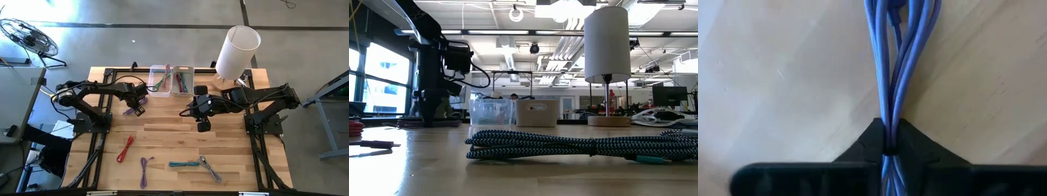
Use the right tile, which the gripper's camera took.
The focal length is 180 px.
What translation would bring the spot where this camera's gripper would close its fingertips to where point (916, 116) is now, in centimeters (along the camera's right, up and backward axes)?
(1.0, 1.1, 2.7)

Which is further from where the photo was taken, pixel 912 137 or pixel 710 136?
pixel 710 136

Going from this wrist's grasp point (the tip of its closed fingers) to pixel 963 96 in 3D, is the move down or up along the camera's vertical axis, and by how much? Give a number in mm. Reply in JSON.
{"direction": "up", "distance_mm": 20}

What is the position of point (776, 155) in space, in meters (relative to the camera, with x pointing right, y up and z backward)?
(-0.055, -0.032, -0.099)

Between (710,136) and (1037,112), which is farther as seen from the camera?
(710,136)

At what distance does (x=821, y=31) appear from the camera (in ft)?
0.233

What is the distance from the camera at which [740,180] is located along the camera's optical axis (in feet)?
0.113

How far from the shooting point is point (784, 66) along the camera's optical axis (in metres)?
0.078

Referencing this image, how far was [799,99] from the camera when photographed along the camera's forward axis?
0.084 meters

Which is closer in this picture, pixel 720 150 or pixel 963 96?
pixel 963 96

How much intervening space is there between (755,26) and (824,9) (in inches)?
1.21

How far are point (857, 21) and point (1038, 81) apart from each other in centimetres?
7.7

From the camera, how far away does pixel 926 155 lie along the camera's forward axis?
0.209ft

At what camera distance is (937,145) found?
0.235ft

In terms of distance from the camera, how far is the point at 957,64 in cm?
7.1

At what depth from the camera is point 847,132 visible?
0.291 feet

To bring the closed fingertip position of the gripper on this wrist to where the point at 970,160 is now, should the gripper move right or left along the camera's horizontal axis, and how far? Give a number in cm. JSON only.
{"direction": "right", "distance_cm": 3.9}

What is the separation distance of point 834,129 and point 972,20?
7.5cm

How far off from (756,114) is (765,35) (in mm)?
41

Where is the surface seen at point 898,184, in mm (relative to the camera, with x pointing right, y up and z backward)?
(14, -46, -95)

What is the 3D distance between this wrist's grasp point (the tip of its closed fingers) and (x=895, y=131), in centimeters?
2.7

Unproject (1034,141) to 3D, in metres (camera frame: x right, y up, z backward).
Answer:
(0.075, -0.020, -0.081)

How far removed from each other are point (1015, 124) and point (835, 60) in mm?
85

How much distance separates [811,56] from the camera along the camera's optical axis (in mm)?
76
